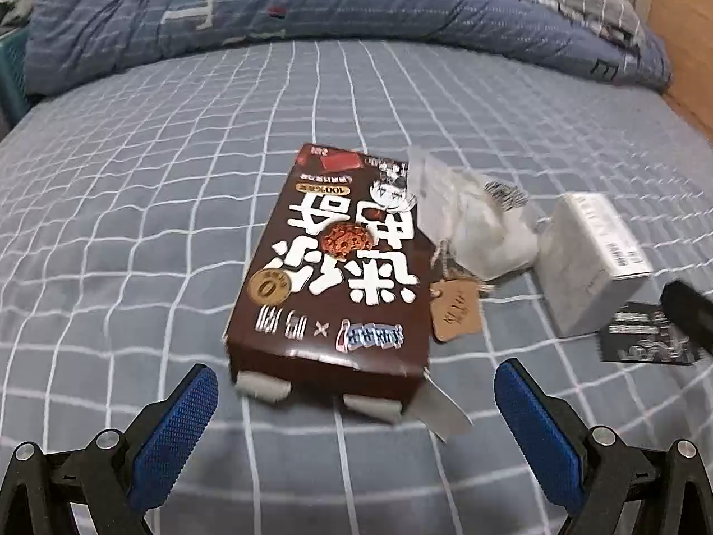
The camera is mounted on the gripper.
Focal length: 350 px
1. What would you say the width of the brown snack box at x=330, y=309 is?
3.5 inches.
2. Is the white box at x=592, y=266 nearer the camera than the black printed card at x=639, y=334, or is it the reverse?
The white box.
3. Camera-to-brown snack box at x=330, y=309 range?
6.1 inches.
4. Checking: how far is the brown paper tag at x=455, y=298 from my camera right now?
8.0 inches.
